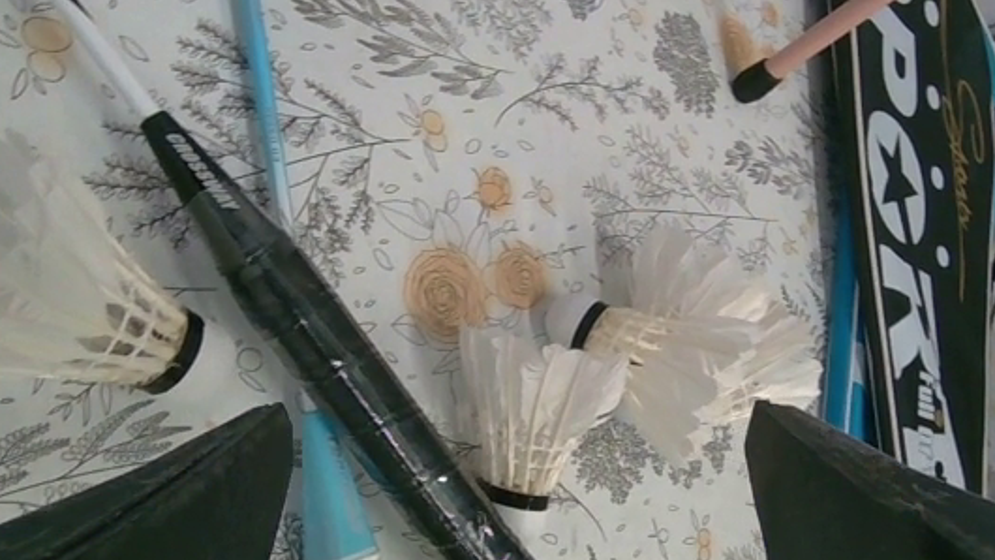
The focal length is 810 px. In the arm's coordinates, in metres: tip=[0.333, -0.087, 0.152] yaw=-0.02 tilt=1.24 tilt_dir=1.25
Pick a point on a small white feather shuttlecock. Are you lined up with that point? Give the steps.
Small white feather shuttlecock: pixel (15, 294)
Going straight down, the gripper lands at: (226, 465)
Offset right in the image ≈ -0.072 m
Offset up in the image ≈ 0.030 m
Image right, in the arm's axes = (cos(yaw), sin(yaw)) = (cos(-0.02), sin(-0.02)) = (1.000, -0.020)
Image up, in the arm's axes = (-sin(yaw), cos(yaw)) = (0.020, 1.000)
Move = offset right × image right + offset up × image up = -0.072 × (1.000, -0.020) + 0.030 × (0.020, 1.000) = (-0.071, 0.031) m
New position = tip + move = (0.333, -0.087) + (-0.071, 0.031) = (0.262, -0.056) m
Length of the move = √((-0.071)² + 0.031²) = 0.077 m
Lined up (within 0.02 m)? 0.077 ≥ 0.02, so no
